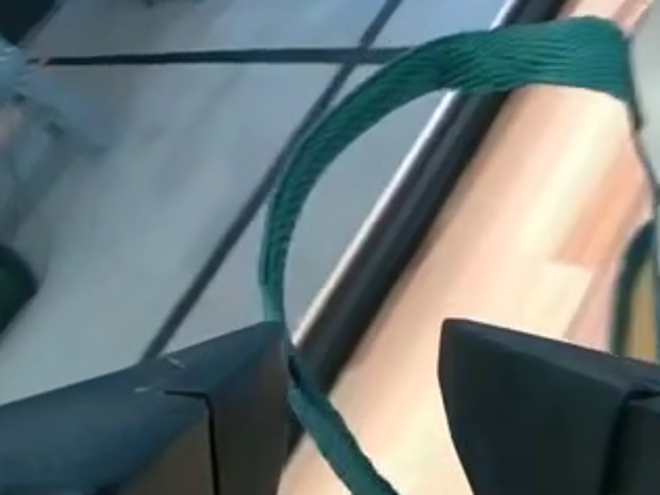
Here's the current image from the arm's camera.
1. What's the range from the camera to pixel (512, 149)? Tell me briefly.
About 0.37 metres from the camera.
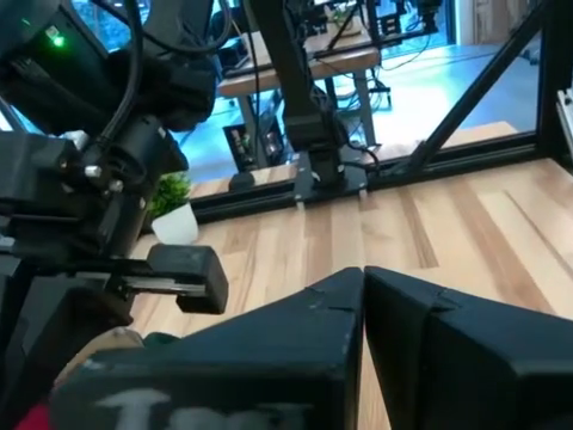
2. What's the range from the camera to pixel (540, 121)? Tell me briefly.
About 0.56 metres from the camera.
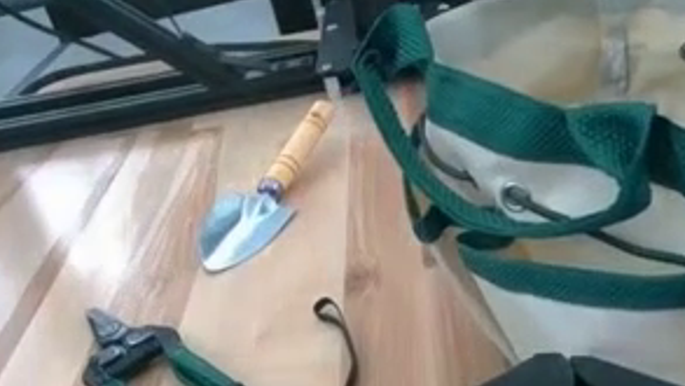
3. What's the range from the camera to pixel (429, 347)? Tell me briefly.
About 0.35 metres from the camera.
